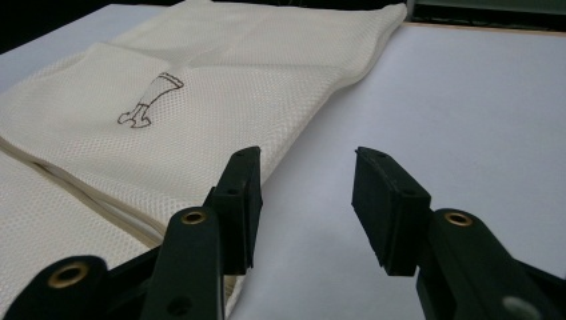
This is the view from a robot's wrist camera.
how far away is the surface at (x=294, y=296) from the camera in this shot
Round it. Around 16 centimeters
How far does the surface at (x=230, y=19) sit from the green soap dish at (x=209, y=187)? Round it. No green soap dish visible
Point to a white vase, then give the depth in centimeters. Not in this picture
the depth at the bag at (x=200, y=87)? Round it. Around 30 centimeters
